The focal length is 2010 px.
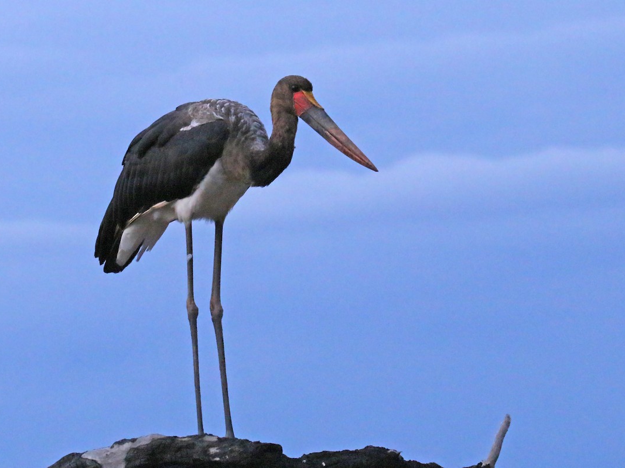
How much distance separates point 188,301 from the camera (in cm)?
1750

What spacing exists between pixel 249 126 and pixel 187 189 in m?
0.75

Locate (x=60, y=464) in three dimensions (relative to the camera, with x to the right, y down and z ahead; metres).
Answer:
(-1.86, 1.70, 14.80)

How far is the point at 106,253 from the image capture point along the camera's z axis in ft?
63.2

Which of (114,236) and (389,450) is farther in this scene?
(114,236)

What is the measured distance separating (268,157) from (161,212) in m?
1.72

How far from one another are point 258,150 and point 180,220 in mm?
1181

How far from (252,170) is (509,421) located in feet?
9.91

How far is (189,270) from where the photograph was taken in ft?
56.8

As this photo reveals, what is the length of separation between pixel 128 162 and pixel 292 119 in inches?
91.5

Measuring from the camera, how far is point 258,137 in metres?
16.5

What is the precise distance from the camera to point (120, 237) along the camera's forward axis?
1874 cm

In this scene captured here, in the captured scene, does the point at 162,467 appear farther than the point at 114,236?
No

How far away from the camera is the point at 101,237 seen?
19.1 metres

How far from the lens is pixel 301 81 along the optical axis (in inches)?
650

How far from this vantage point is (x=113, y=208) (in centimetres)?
1841

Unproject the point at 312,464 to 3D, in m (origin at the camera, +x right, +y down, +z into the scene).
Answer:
(0.00, 1.71, 14.80)

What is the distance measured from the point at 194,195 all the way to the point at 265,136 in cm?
77

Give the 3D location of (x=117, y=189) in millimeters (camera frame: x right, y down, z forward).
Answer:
(-1783, -404, 18348)

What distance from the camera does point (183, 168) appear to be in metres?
16.6
